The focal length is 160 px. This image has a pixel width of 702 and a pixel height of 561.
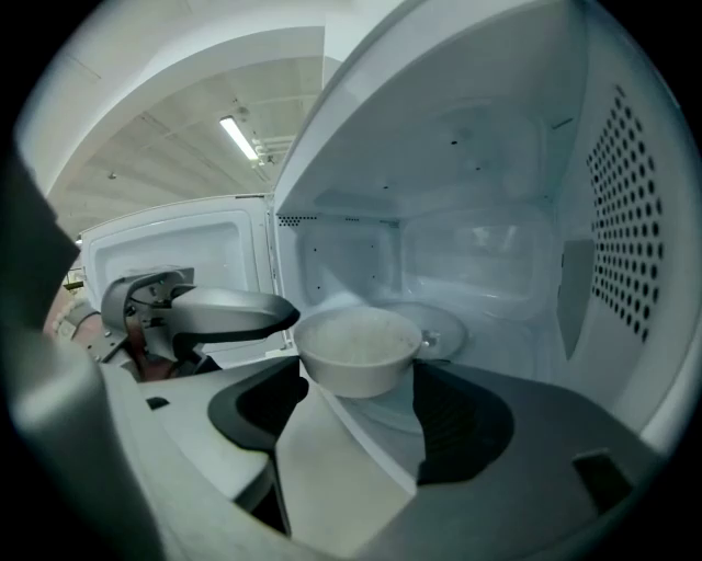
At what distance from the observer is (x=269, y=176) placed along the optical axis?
10.257 feet

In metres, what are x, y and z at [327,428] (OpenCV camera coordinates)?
(-0.024, 0.145, 0.124)

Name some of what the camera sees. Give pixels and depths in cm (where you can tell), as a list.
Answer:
- bowl [357, 350]
- turntable [445, 330]: 19.6 cm

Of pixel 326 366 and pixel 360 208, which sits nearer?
pixel 326 366

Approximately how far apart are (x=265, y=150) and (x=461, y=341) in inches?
128.97

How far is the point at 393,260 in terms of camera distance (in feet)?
1.153

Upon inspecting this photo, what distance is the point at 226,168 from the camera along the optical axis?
282.3 centimetres

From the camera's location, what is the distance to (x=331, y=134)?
66 millimetres

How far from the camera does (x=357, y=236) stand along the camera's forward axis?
29.7 centimetres

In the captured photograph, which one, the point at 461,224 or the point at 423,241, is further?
the point at 423,241

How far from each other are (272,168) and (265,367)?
3836 mm

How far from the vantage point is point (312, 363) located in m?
0.082

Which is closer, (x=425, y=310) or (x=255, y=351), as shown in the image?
(x=255, y=351)

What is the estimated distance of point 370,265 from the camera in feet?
1.079

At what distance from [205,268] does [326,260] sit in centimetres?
18.2

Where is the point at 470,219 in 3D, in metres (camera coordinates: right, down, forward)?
(0.194, -0.094, 0.232)

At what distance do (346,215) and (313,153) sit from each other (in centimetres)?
18.2

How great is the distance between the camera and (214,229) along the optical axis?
17.8 cm
